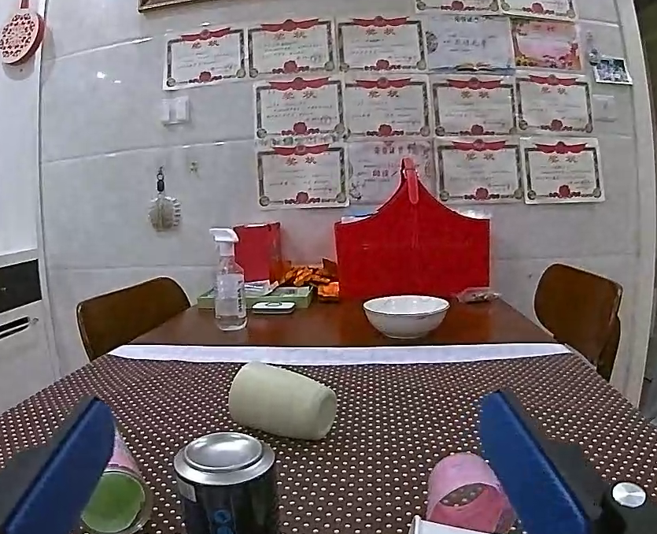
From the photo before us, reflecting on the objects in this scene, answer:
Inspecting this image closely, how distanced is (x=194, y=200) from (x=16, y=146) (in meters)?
0.762

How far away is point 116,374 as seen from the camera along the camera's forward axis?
2.342 feet

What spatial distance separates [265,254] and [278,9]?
0.774 meters

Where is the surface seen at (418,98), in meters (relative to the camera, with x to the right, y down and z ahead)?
(0.272, -0.499, 1.378)

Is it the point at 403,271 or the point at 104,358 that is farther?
the point at 403,271

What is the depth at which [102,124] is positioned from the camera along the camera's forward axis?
1473 mm

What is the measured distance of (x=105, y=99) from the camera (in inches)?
57.48

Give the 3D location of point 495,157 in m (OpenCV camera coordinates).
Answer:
(0.504, -0.325, 1.380)

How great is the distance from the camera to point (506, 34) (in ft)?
4.337

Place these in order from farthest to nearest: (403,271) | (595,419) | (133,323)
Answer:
(403,271) > (133,323) > (595,419)

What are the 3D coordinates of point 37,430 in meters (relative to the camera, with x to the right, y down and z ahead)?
(-0.354, 0.203, 0.496)

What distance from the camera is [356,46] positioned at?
1372 mm

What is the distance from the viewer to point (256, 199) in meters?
1.460

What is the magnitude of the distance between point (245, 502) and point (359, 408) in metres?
0.350

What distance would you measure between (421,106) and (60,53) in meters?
1.283

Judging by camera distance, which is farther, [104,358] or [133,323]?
[133,323]

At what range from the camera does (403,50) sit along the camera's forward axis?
1.361 meters

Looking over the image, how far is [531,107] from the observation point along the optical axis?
4.423ft

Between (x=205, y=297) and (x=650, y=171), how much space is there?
1443 millimetres

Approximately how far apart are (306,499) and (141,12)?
159.7cm

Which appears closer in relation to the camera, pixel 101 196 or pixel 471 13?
pixel 471 13

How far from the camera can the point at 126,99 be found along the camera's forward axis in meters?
1.454

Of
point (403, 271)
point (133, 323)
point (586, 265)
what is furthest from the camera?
point (586, 265)
